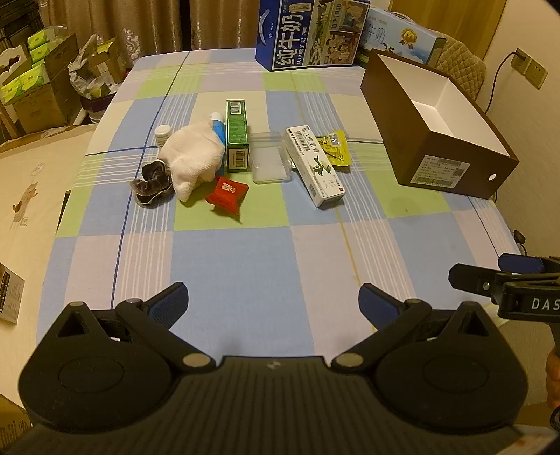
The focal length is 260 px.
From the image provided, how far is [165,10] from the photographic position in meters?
1.05

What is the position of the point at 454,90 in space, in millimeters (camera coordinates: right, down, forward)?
(468, -341, 494)

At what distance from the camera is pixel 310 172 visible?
346 millimetres

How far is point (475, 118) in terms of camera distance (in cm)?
43.1

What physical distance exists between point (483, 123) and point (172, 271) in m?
0.65

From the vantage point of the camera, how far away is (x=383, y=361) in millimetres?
56

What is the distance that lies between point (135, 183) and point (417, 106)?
67.6cm

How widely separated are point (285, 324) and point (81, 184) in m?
0.38

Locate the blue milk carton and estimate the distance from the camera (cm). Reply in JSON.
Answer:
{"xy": [308, 33], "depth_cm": 51.7}

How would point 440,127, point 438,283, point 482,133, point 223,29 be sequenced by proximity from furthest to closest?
1. point 223,29
2. point 440,127
3. point 482,133
4. point 438,283

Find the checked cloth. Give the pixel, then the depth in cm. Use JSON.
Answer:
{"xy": [244, 252], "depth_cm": 30.7}

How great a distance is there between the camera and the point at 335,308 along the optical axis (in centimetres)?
27.6

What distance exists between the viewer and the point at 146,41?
122.8 cm

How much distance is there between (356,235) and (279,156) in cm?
17.2

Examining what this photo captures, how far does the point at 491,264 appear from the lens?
324mm

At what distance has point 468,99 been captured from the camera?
44.6 cm

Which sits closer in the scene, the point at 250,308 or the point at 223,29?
the point at 250,308

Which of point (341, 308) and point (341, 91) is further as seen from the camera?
point (341, 91)

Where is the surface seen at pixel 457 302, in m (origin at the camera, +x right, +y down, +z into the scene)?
(0.256, 0.112, 0.286)
